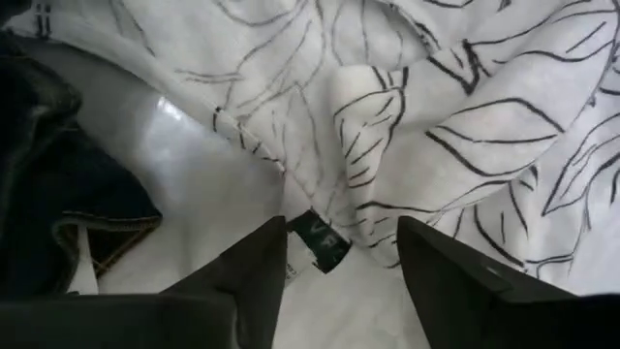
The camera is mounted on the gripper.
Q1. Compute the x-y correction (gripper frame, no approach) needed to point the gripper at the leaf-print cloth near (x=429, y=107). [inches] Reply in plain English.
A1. Go 1.3 inches to the right and 1.6 inches up.

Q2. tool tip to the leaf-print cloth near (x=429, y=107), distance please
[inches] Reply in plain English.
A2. I'd put it at 2.3 inches.

